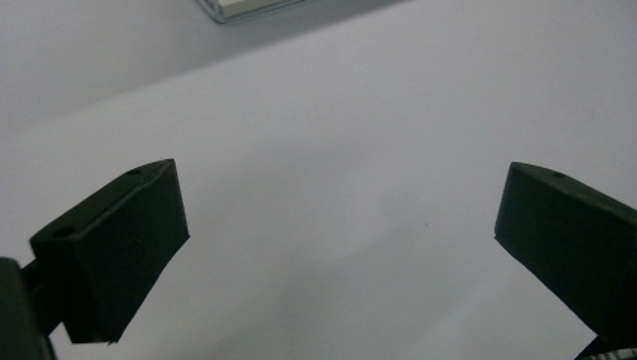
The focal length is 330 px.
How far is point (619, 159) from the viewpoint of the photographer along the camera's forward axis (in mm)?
191

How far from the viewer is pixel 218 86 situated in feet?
0.71

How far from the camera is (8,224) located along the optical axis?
0.16m

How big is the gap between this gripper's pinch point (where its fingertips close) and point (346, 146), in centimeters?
8.2

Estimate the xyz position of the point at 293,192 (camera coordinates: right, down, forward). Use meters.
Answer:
(-0.013, 0.007, 0.171)

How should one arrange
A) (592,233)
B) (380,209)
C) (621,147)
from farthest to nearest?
(621,147) → (380,209) → (592,233)

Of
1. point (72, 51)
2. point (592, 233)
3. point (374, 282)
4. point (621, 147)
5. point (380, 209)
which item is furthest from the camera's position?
point (72, 51)

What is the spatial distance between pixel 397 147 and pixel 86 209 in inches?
6.22

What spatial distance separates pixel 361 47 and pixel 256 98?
0.309 ft

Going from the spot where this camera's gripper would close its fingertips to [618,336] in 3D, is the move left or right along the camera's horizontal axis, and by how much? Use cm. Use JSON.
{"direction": "right", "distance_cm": 4.9}

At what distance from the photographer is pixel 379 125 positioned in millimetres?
201

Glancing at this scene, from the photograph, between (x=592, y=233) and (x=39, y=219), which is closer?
(x=592, y=233)

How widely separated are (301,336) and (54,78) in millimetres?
231

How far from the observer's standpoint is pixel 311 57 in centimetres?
23.8

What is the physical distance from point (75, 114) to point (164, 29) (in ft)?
0.33

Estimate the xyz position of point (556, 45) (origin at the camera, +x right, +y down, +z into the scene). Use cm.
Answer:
(18.9, -10.7, 25.7)

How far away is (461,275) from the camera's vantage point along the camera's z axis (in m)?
0.15

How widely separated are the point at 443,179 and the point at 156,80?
7.65 inches

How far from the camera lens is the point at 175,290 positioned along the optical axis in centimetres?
14.1

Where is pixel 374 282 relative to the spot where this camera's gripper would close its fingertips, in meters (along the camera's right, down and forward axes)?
(0.015, 0.044, 0.033)

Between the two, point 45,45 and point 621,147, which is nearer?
point 621,147

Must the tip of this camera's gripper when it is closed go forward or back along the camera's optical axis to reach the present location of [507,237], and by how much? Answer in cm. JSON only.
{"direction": "back", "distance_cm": 2.0}

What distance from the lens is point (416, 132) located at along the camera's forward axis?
198 millimetres

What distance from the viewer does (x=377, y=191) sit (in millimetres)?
173

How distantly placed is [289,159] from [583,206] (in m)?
0.14

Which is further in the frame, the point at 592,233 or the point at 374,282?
the point at 374,282

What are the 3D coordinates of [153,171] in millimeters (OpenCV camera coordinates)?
(-41, -2, 81)
